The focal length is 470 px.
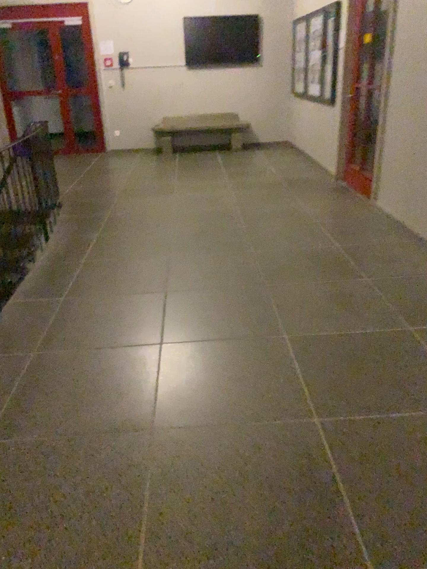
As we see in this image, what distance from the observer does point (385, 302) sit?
291 cm

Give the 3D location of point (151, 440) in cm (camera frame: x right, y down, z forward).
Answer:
(-25, 66, 192)

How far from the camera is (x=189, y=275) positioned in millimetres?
3420

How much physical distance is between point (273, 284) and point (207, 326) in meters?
0.71

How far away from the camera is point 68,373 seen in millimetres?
2375

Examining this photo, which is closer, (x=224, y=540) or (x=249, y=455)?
(x=224, y=540)

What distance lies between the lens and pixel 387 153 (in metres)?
4.27

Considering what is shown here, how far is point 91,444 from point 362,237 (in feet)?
9.55

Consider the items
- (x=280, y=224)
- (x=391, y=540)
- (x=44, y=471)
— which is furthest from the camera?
(x=280, y=224)

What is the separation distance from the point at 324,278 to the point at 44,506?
2.27 meters

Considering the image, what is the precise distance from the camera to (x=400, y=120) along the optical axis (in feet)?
13.1

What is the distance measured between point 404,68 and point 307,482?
11.2 feet

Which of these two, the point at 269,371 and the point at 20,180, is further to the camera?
the point at 20,180

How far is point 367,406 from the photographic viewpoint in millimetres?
2047

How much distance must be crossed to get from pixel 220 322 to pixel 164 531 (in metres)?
1.37

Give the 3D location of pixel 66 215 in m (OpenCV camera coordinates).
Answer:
(-1.50, -0.65, 4.89)

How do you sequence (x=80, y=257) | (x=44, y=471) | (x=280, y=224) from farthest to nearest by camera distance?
(x=280, y=224), (x=80, y=257), (x=44, y=471)

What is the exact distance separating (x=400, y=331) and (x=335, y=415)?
2.72 ft

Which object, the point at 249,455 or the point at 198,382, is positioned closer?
the point at 249,455

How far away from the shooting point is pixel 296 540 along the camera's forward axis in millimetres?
1489

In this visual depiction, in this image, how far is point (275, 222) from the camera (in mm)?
4484

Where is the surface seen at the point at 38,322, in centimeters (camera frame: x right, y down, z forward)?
(-106, 27, 288)

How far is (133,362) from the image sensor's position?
2.43 meters
